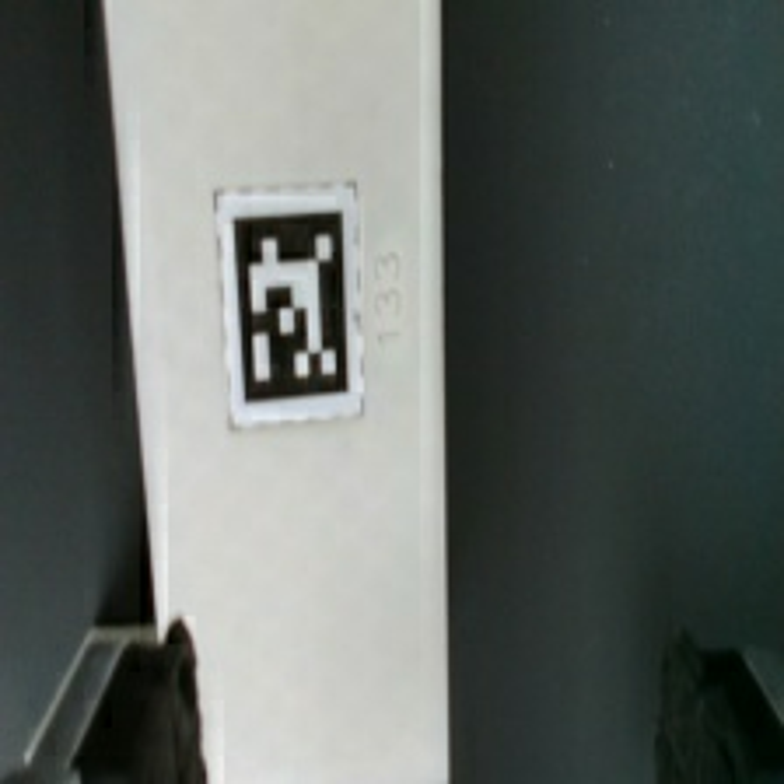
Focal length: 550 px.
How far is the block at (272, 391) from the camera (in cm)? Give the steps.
Real size: about 5.6 cm
Opposite edges: (143, 393), (440, 389)
Size in the image = sqrt((440 - 143)^2 + (393 - 389)^2) = 297 px
Distance = focal length * real size / size in the image = 550 * 5.6 / 297 = 10.4 cm
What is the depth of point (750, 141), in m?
0.14
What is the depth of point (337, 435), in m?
0.11
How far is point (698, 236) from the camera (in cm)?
14.2
